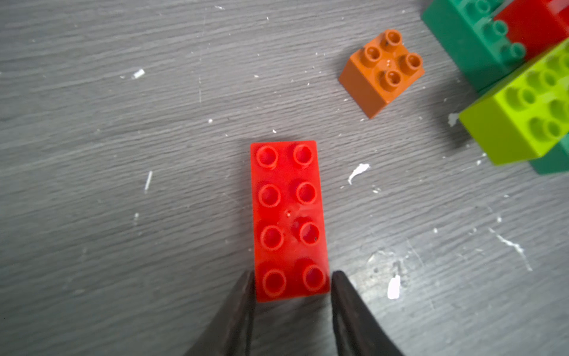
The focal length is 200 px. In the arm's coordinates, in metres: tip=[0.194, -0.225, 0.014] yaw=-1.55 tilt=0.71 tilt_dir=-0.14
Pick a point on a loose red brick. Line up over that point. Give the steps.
Loose red brick: pixel (288, 215)
Where the gripper would land: (290, 283)
Error right in the image: about -0.002 m
Error up in the image: about 0.029 m
Image right, in the arm's axes = (cos(yaw), sin(yaw)) = (cos(-1.55), sin(-1.55)) = (0.021, -1.000)
Image up, in the arm's axes = (-sin(yaw), cos(yaw)) = (1.000, 0.021)
Move = error right * image right + error up * image up = -0.002 * (0.021, -1.000) + 0.029 * (1.000, 0.021) = (0.029, 0.003) m
New position = tip + move = (0.194, -0.225) + (0.029, 0.003) = (0.223, -0.222) m
Distance to move = sqrt(0.029^2 + 0.003^2) = 0.029 m
Lined up before the move (within 0.02 m)? 0.029 >= 0.02, so no
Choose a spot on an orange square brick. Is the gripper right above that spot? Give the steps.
Orange square brick: pixel (381, 70)
Where the gripper would land: (290, 283)
Error right in the image: about 0.047 m
Error up in the image: about 0.101 m
Image right, in the arm's axes = (cos(yaw), sin(yaw)) = (cos(-1.55), sin(-1.55)) = (0.021, -1.000)
Image up, in the arm's axes = (-sin(yaw), cos(yaw)) = (1.000, 0.021)
Move = error right * image right + error up * image up = 0.047 * (0.021, -1.000) + 0.101 * (1.000, 0.021) = (0.102, -0.045) m
New position = tip + move = (0.194, -0.225) + (0.102, -0.045) = (0.296, -0.270) m
Distance to move = sqrt(0.102^2 + (-0.045)^2) = 0.111 m
Lined up (within 0.02 m)? 0.111 >= 0.02, so no
